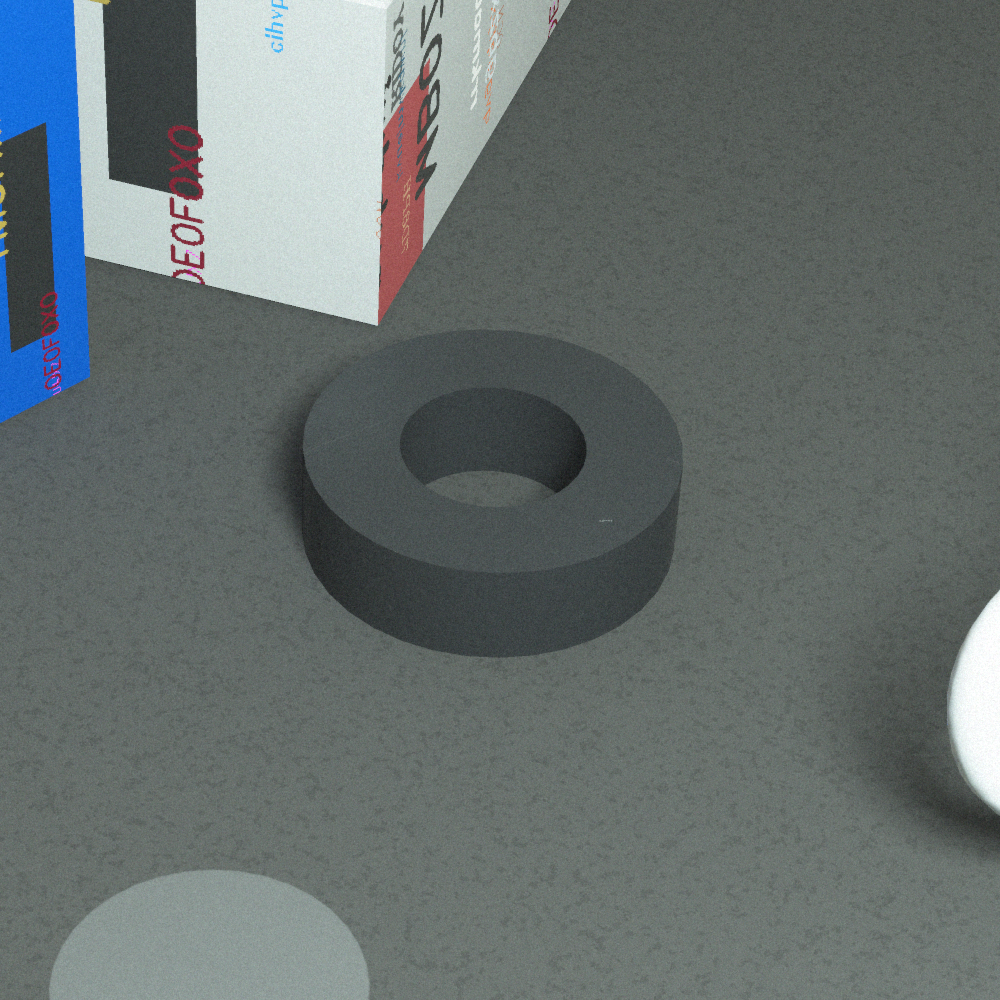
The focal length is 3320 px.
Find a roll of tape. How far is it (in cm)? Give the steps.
Pixel: (484, 554)
Edge pixels: (302, 483), (678, 503)
Size in the image = sqrt((678 - 302)^2 + (503 - 483)^2) = 377 px
Real size ≈ 6.3 cm
Depth = focal length * real size / size in the image = 3320 * 6.3 / 377 = 55.5 cm
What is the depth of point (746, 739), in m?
0.54
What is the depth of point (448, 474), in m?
0.59
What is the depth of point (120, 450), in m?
0.59
